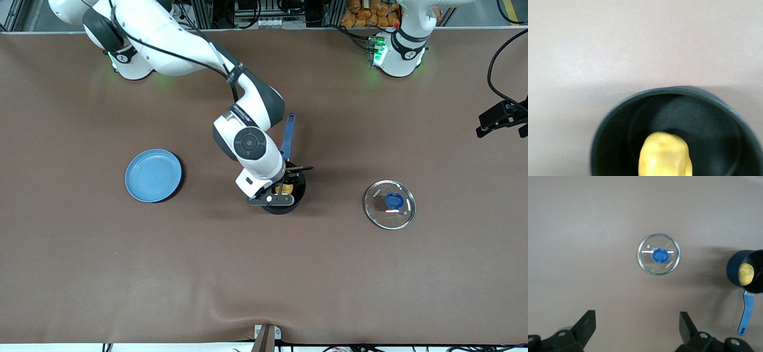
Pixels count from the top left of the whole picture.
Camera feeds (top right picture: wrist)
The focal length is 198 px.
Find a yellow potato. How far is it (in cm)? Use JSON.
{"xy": [665, 170], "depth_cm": 22.8}
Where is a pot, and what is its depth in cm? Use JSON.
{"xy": [609, 139], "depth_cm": 22.2}
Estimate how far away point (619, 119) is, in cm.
22.5
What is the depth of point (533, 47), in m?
0.29
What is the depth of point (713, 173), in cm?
26.0
